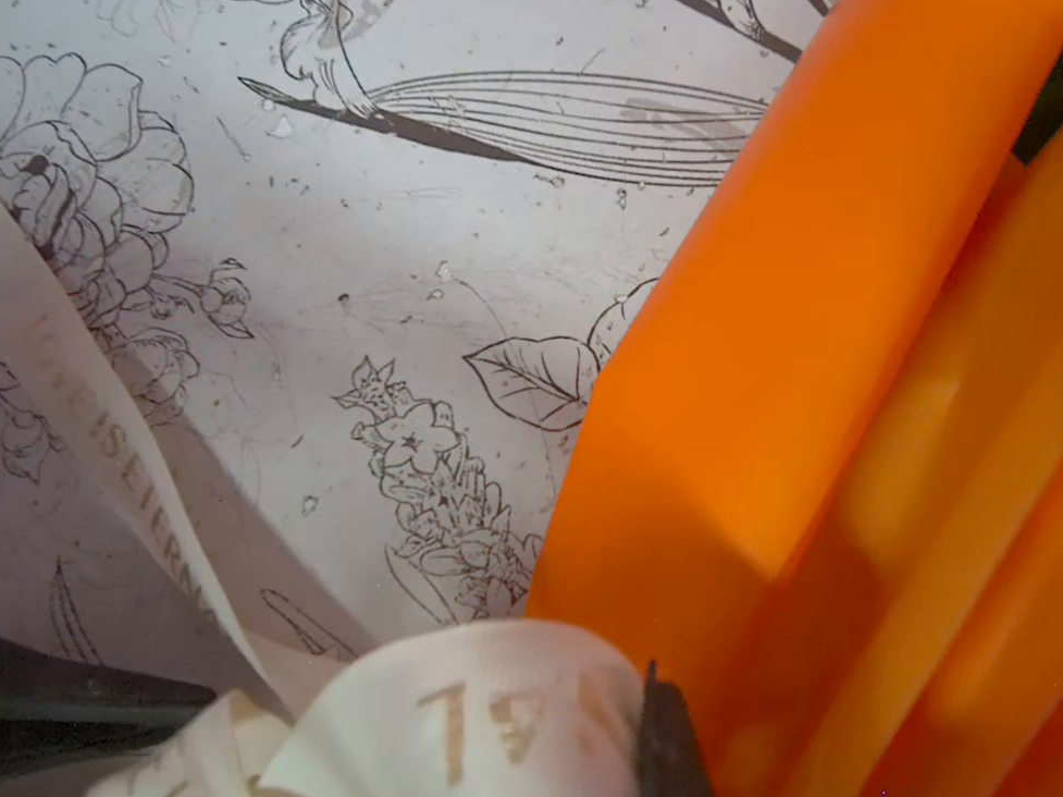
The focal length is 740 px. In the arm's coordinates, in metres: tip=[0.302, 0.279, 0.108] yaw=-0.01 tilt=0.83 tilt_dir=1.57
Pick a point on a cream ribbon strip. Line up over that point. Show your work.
Cream ribbon strip: at (454, 757)
Where the gripper would land: (633, 674)
Offset right in the picture ≈ -0.017 m
Offset up in the picture ≈ 0.001 m
Picture right, in the arm's axes = (cos(yaw), sin(yaw)) = (cos(-0.01), sin(-0.01)) = (1.000, -0.010)
Picture up, in the arm's axes = (-sin(yaw), cos(yaw)) = (0.010, 1.000)
Move = offset right * picture right + offset up * picture up = -0.017 * (1.000, -0.010) + 0.001 * (0.010, 1.000) = (-0.017, 0.001) m
Goal = tip + move = (0.302, 0.279) + (-0.017, 0.001) = (0.285, 0.280) m
Length of the move = sqrt((-0.017)^2 + 0.001^2) = 0.017 m
Lined up to begin with (within 0.02 m)? 0.017 < 0.02, so yes
